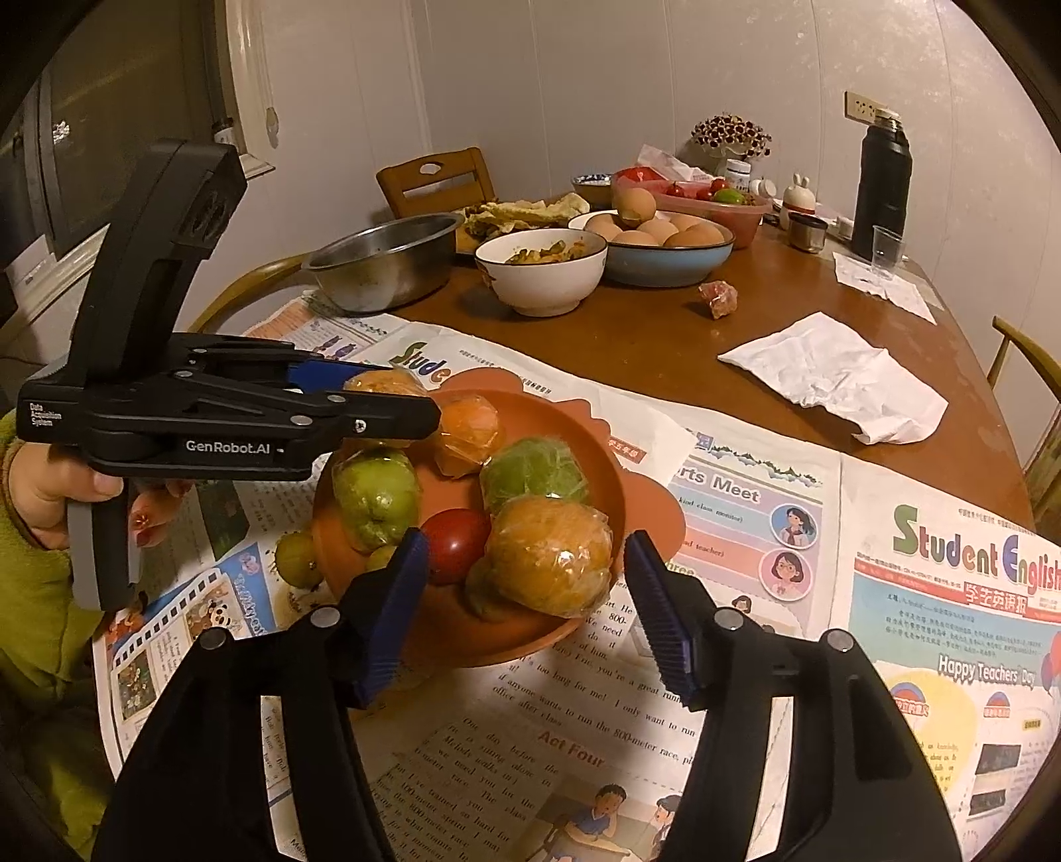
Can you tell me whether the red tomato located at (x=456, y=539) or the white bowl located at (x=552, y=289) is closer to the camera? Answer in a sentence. That would be the red tomato.
